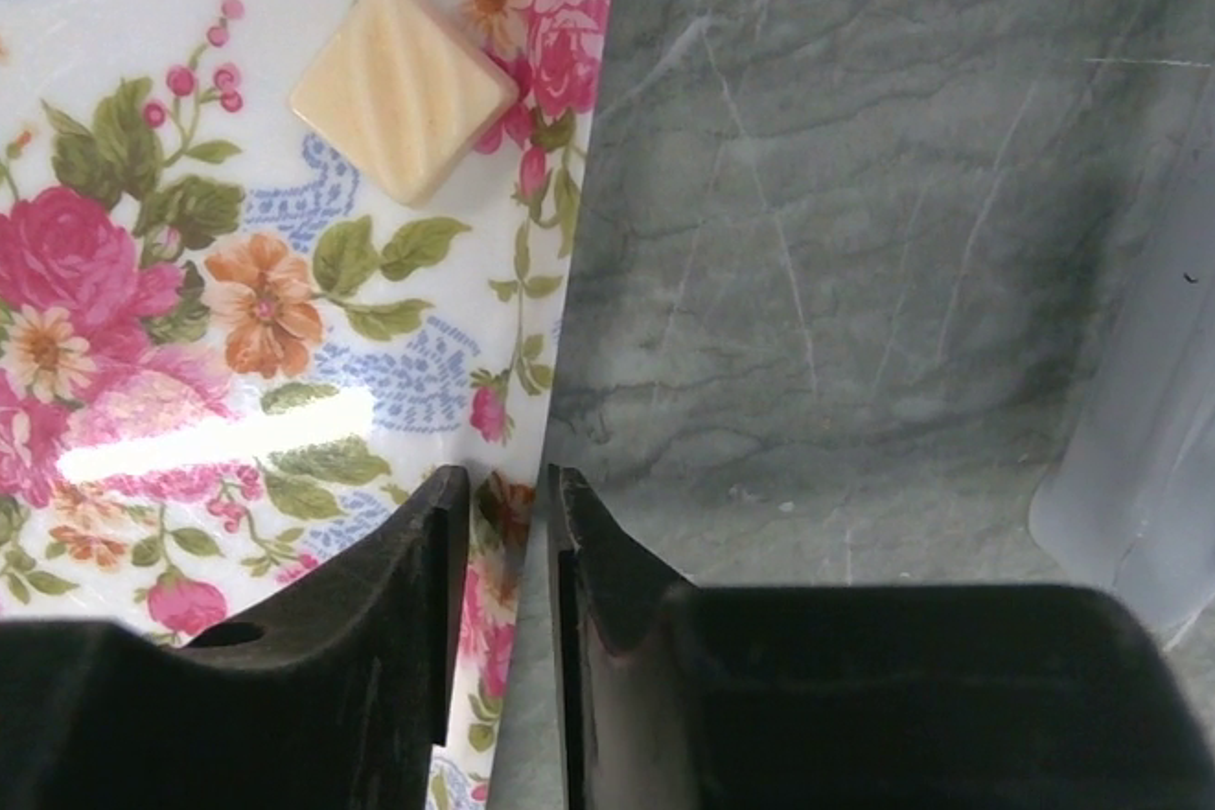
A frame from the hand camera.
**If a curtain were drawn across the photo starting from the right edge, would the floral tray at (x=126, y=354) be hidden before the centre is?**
no

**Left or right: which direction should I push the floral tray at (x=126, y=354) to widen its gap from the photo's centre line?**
left

